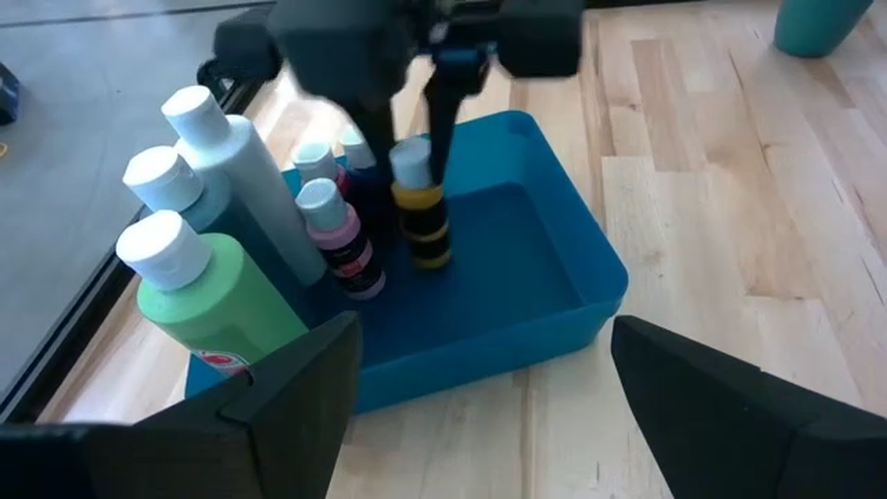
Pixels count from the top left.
Operator: If the green bottle at pixel (x=211, y=300) were shoved to the left across the picture, would it head toward the middle or the edge?
(a) the middle (b) the edge
Robot: (b) the edge
Operator: If a tool sits on the left side of the pink bottle at pixel (x=337, y=234) in the camera's view and pushes it sideways, will the pink bottle at pixel (x=337, y=234) move away from the gripper?
(a) yes (b) no
Robot: (b) no
Operator: Suppose I rotate this shot 90° counterclockwise to make it portrait. Will the yellow bottle at pixel (x=420, y=201) sit higher or lower in the frame than the white cap at pixel (x=164, y=251)?
(a) higher (b) lower
Robot: (a) higher
Operator: Trimming the picture strip by strip from its bottom, does the green bottle at pixel (x=211, y=300) survive longer than the yellow bottle at pixel (x=420, y=201)?
(a) no (b) yes
Robot: (a) no
Operator: To make the white cap at pixel (x=164, y=251) as far from the camera as the yellow bottle at pixel (x=420, y=201), which way would the white cap at pixel (x=164, y=251) need to move, away from the camera or toward the camera?
(a) toward the camera (b) away from the camera
Robot: (b) away from the camera
